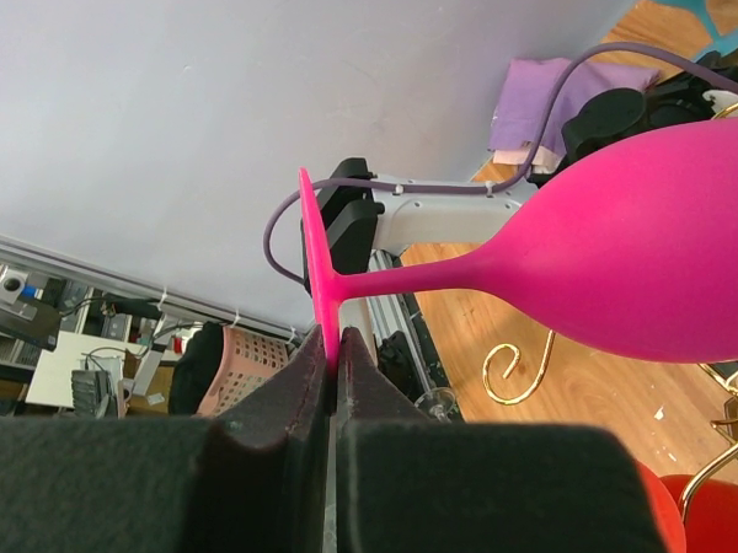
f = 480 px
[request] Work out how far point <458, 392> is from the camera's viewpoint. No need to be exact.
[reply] 28in.
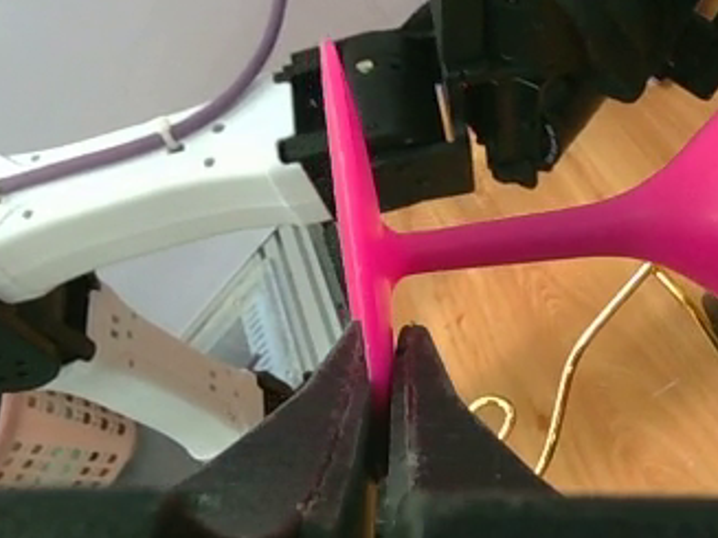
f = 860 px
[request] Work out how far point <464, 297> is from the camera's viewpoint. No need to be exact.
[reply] 29in.
